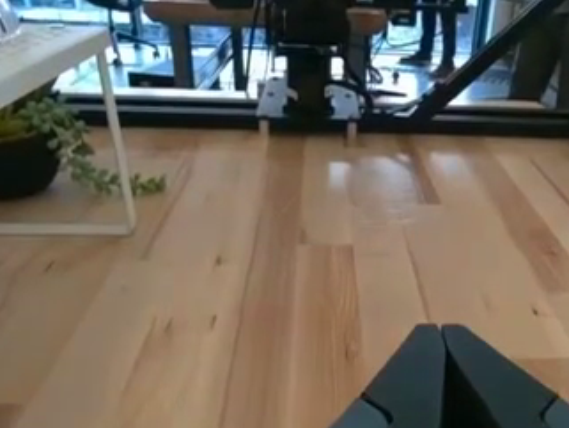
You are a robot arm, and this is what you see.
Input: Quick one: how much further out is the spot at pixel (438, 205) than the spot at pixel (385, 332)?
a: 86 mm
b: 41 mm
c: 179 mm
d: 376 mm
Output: c
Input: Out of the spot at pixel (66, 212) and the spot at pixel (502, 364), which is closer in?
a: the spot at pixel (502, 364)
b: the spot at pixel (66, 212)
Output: a
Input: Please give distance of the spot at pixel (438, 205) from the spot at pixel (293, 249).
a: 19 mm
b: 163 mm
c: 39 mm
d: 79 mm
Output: b
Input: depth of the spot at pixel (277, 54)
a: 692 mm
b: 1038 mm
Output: a
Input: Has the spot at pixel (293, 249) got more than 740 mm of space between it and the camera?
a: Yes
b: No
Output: b
